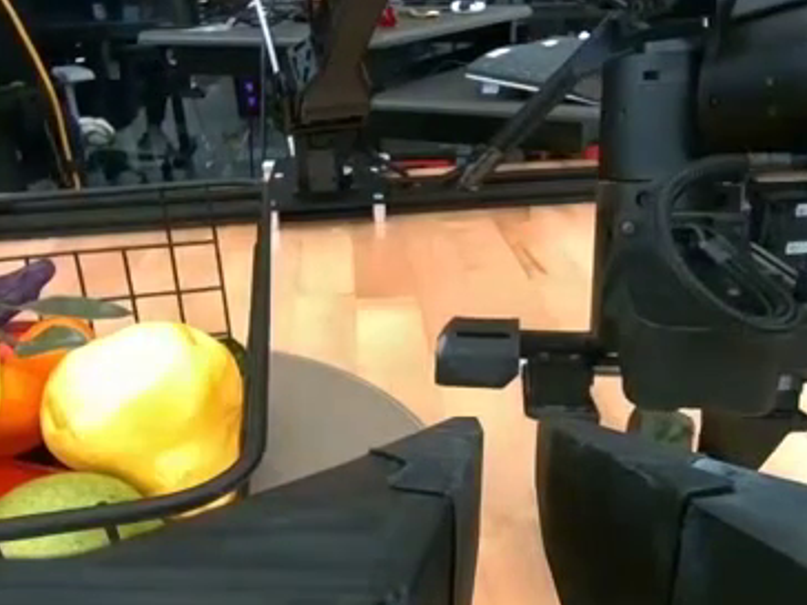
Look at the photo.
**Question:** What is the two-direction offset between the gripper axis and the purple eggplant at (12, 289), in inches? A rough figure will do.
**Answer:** Move 9 inches to the left and 2 inches down.

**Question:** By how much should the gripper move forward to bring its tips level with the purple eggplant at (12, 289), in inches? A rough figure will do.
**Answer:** About 9 inches, forward only.

